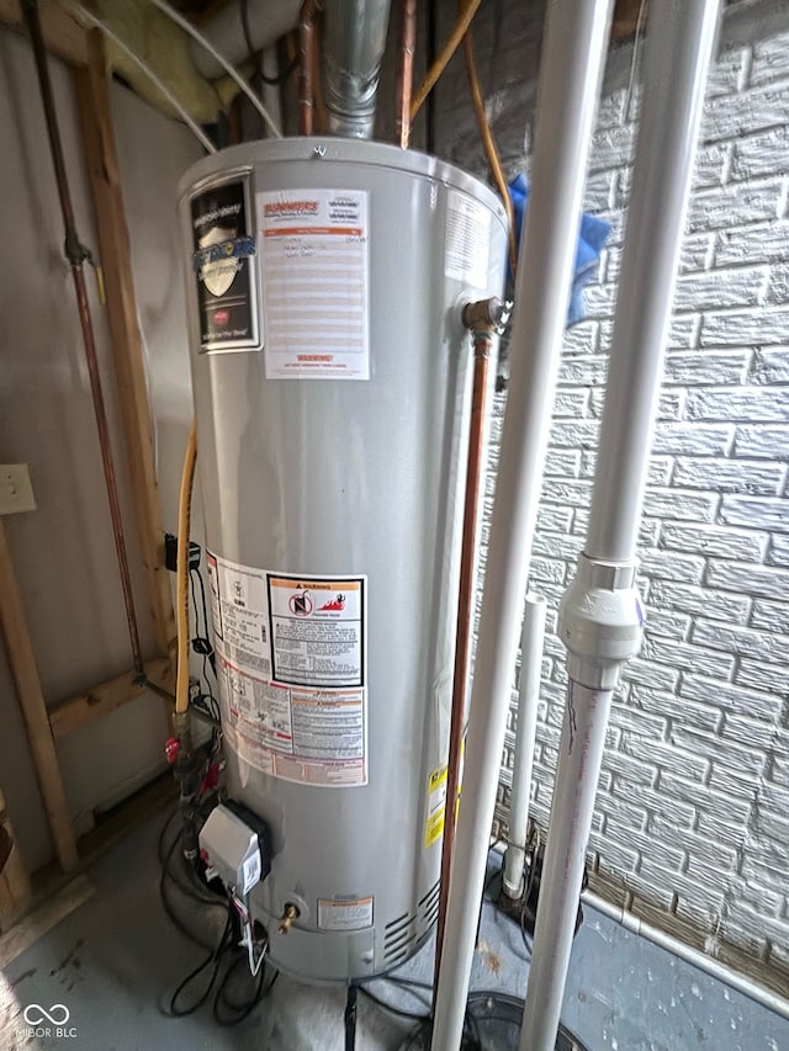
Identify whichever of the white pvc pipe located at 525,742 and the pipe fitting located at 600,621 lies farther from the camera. white pvc pipe
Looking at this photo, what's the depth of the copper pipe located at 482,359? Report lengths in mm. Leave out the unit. 808
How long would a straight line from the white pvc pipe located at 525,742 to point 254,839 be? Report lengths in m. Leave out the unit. 0.587
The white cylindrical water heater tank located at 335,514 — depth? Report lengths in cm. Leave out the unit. 82.2
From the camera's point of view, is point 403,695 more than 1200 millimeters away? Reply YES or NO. NO.
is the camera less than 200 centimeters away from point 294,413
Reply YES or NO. YES.
